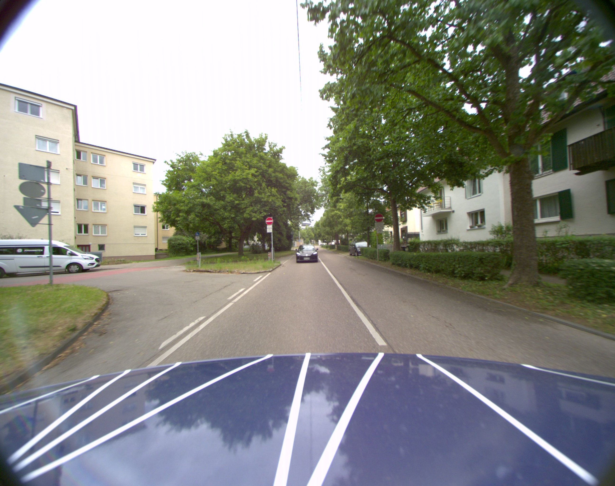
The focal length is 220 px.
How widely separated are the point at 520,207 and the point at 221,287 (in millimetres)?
9938

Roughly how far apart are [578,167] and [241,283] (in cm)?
1458

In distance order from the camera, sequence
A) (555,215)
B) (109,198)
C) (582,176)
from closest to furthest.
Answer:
(582,176)
(555,215)
(109,198)

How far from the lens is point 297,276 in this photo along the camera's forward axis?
36.4 feet

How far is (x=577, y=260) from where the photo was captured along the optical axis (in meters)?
7.18

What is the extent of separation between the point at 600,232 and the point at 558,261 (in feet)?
10.5

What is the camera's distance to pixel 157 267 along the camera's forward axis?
18216 millimetres

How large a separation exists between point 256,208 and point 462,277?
52.8ft

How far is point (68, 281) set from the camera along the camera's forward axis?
38.3 feet

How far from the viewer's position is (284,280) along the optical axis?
32.3ft

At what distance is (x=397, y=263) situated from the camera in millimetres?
11662

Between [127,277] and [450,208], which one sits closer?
[127,277]

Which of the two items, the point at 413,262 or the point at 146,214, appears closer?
the point at 413,262

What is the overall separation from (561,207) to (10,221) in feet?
126

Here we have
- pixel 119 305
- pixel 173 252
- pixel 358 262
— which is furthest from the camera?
pixel 173 252

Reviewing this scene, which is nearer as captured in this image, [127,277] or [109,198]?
[127,277]

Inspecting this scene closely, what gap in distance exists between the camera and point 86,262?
583 inches

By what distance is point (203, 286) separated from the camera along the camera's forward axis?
9176mm

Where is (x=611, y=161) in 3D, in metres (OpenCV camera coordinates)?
(11.09, -3.05, 7.90)

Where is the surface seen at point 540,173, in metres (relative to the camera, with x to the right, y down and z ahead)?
(12.04, -3.74, 11.20)

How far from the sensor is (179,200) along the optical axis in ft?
56.9

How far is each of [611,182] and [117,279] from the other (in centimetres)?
2312

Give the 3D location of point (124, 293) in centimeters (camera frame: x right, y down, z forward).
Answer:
(-730, 189, 854)
